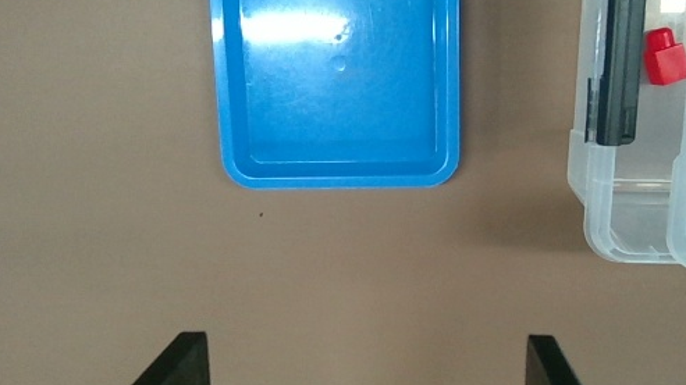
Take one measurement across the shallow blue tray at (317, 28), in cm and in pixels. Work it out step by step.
Real size ≈ 26.5 cm
Edges: (212, 30), (459, 26)
Apparent size = √((459 - 212)² + (30 - 26)²) = 247 px
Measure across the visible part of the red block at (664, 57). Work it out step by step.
Real size ≈ 5.9 cm
Edges: (656, 29), (672, 82)
Apparent size = √((672 - 656)² + (82 - 29)²) = 55 px
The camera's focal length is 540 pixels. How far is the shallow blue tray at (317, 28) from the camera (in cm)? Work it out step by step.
Depth = focal length × real size / apparent size = 540 × 26.5 / 247 = 57.9 cm
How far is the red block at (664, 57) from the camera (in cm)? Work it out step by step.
Depth = focal length × real size / apparent size = 540 × 5.9 / 55 = 57.9 cm
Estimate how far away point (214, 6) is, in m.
0.577
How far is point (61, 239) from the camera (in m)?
0.653
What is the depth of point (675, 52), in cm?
55.8
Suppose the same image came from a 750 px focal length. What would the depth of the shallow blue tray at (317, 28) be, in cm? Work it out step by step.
Depth = focal length × real size / apparent size = 750 × 26.5 / 247 = 80.5 cm
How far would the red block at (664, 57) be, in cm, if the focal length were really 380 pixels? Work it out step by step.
Depth = focal length × real size / apparent size = 380 × 5.9 / 55 = 40.8 cm
